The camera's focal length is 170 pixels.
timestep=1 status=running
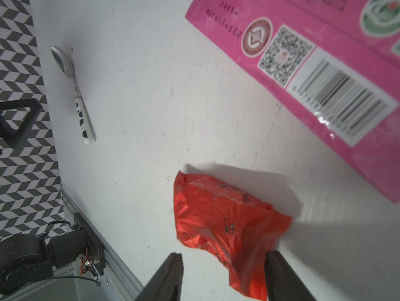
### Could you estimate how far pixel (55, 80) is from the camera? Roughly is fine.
That's 39cm.

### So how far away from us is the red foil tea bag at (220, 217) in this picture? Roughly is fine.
10cm from the camera.

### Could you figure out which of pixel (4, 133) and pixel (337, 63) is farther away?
Looks like pixel (4, 133).

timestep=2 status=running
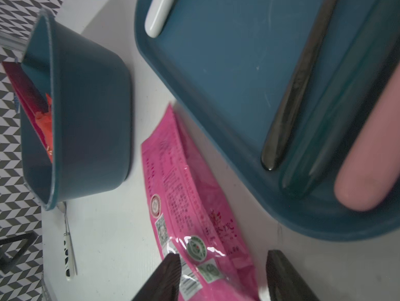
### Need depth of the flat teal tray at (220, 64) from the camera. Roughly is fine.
Looks like 11cm.

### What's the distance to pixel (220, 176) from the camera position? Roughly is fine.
About 12cm.

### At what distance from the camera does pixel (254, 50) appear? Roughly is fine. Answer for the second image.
About 10cm from the camera.

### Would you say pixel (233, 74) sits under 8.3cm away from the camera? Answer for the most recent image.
No.

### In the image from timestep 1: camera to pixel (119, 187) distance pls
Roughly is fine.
It's about 23cm away.

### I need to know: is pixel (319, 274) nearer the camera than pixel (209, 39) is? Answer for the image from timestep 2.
Yes.

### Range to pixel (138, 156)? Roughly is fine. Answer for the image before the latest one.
That's 19cm.

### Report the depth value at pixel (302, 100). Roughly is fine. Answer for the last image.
Its depth is about 8cm.

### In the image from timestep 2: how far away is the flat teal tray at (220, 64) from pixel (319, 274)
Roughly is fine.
Best guess: 12cm.

